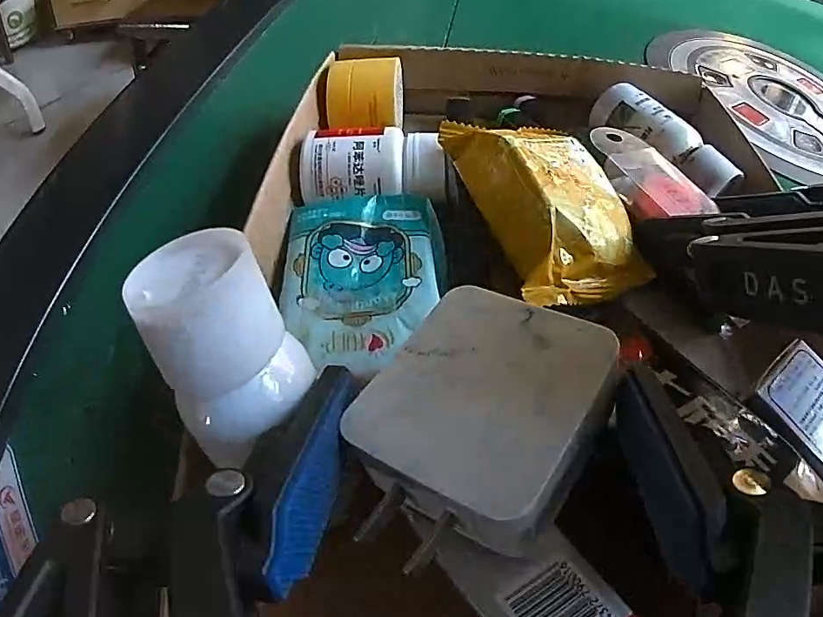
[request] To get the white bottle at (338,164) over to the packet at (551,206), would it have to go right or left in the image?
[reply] right
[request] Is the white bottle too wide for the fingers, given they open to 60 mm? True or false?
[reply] false
